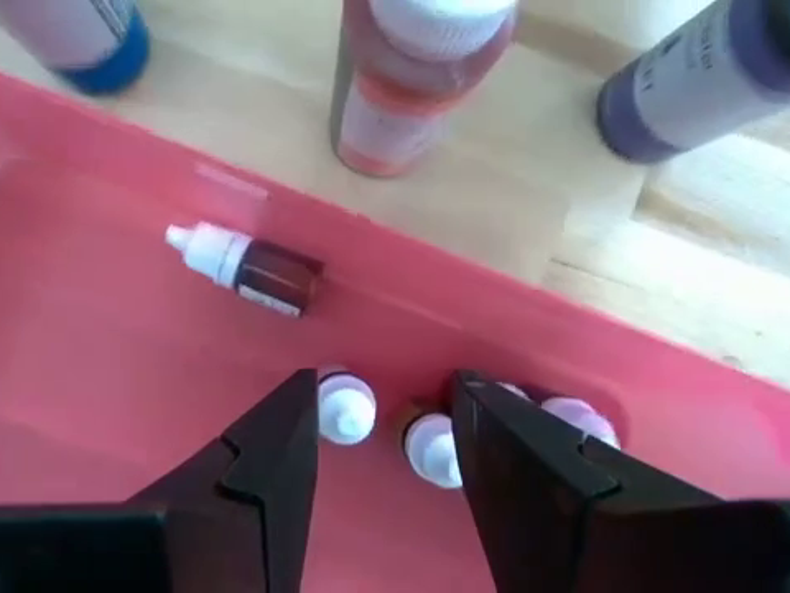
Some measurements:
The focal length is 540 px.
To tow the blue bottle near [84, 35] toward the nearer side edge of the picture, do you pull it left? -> yes
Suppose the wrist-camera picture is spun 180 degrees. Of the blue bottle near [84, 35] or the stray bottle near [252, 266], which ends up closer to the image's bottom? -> the blue bottle
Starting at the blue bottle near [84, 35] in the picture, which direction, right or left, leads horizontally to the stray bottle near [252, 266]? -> right
